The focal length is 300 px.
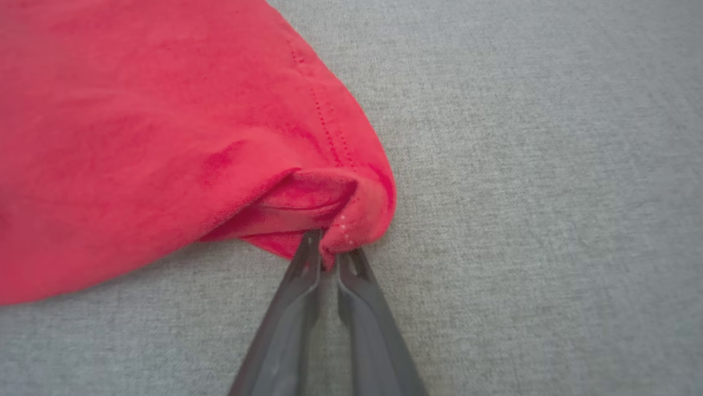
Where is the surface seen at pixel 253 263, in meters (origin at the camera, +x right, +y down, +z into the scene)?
(-0.033, 0.022, 0.097)

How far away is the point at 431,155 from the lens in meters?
0.116

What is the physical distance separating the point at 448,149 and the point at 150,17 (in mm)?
158

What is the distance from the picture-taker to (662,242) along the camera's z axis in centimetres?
9.5

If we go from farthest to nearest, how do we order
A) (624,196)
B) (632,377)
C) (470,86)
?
(470,86) > (624,196) > (632,377)

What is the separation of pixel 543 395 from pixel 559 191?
66 mm

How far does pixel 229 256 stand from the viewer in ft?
0.321

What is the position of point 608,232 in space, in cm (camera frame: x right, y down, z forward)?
(8.5, 1.1, 9.8)

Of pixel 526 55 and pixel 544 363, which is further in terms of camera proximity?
pixel 526 55

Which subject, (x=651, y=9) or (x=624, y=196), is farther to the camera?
(x=651, y=9)

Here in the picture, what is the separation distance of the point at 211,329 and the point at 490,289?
87mm

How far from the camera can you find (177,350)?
84 millimetres

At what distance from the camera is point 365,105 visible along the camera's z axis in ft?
0.429

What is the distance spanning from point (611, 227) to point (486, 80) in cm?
7.7

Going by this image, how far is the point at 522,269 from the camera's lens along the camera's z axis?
0.093 meters

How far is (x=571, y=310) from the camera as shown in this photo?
0.087 metres

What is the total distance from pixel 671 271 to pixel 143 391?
16.8 centimetres

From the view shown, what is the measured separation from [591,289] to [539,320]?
2.0 centimetres

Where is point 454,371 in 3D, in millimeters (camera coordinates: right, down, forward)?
(30, 49, 80)

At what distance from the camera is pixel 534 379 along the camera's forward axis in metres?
0.079

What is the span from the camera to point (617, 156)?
0.112 m

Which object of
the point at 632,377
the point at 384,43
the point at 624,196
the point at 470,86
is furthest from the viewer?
the point at 384,43

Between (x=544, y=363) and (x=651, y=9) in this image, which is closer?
(x=544, y=363)
